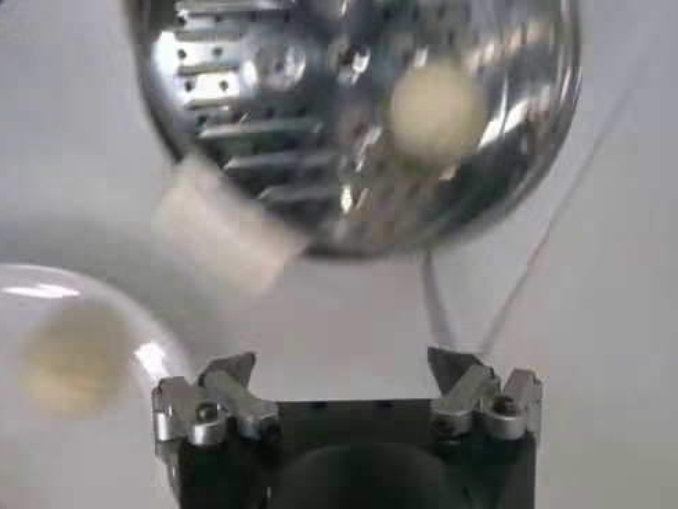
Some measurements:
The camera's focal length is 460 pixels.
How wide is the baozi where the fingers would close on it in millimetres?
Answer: 68 millimeters
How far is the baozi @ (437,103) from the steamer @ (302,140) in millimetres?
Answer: Approximately 97 millimeters.
